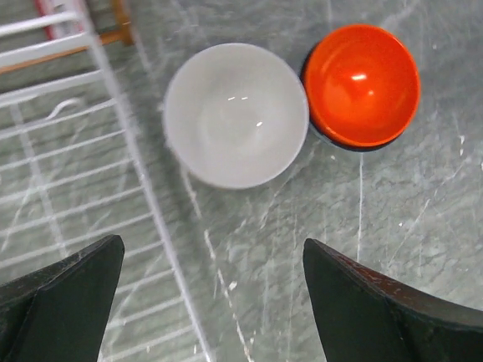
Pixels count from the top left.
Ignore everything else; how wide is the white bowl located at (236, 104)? approx. 11.7 cm
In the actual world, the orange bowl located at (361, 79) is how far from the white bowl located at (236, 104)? approx. 13.5 cm
